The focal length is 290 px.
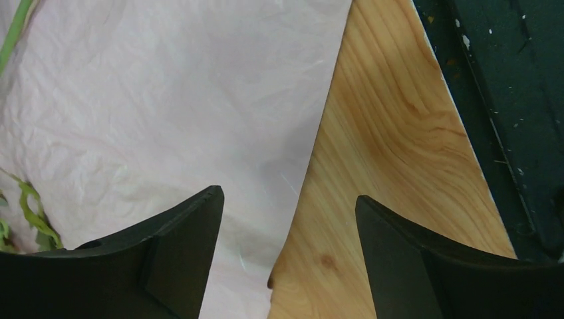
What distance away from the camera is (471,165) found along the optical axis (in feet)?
0.47

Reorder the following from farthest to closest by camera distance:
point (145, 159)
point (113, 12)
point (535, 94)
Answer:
1. point (145, 159)
2. point (113, 12)
3. point (535, 94)

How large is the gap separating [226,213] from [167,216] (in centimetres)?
11.7

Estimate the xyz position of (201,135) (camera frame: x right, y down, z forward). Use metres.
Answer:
(-0.058, -0.018, 0.194)

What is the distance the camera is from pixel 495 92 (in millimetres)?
124

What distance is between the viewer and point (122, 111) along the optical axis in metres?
0.21

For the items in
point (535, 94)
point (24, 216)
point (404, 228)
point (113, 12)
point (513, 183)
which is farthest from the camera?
point (24, 216)

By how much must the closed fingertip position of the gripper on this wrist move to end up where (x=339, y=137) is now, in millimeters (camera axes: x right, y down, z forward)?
(30, -32, 13)

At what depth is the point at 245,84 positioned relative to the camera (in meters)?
0.16

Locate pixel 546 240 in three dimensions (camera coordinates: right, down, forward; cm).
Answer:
(13.6, 4.1, 14.9)

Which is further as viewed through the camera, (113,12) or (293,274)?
(293,274)

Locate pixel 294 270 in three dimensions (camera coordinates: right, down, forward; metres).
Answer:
(0.006, 0.089, 0.236)

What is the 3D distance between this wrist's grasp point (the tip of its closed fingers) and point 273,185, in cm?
4.6

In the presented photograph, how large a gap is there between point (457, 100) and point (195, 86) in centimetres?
14.3

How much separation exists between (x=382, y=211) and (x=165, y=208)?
0.18 metres

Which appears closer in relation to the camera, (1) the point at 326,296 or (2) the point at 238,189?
(2) the point at 238,189

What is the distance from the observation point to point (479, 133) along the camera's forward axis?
5.36 inches

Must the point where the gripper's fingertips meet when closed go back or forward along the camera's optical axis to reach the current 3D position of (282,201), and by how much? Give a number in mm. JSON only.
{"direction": "forward", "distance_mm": 49}

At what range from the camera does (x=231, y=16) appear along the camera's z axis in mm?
147

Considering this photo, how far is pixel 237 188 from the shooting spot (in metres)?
0.21

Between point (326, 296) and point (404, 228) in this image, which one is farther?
point (326, 296)

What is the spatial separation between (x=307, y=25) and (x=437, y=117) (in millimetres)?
77

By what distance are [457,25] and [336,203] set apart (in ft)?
0.38

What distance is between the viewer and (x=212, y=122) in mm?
186

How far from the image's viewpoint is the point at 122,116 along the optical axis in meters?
0.21

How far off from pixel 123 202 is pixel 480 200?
267mm

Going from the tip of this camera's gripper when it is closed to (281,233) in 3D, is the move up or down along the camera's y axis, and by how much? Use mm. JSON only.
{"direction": "down", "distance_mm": 34}
